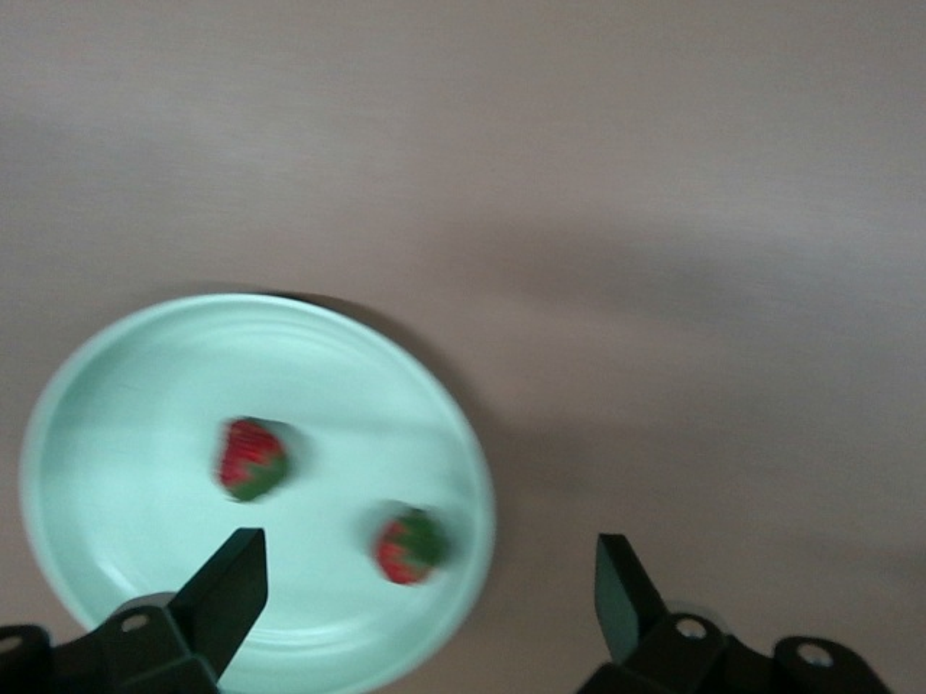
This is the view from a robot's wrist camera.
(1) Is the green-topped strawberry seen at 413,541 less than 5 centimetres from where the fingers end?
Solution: no
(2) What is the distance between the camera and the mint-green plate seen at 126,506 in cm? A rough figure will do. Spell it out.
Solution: twenty-six centimetres
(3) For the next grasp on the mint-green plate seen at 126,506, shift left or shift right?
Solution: left
